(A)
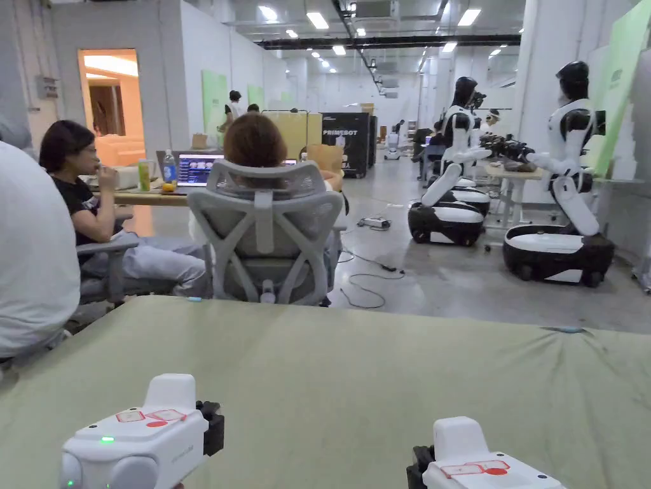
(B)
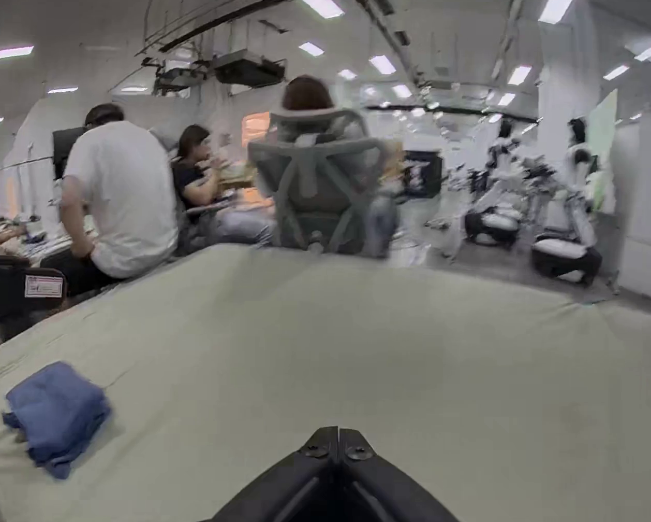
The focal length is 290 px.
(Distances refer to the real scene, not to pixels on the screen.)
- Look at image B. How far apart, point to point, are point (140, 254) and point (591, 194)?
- 3.40 meters
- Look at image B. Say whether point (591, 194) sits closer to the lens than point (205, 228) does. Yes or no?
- no
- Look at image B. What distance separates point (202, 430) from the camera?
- 0.35 meters
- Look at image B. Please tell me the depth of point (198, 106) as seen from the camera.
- 6.79 meters
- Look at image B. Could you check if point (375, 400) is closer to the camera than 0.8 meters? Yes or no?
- yes
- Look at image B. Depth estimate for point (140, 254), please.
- 1.03 meters
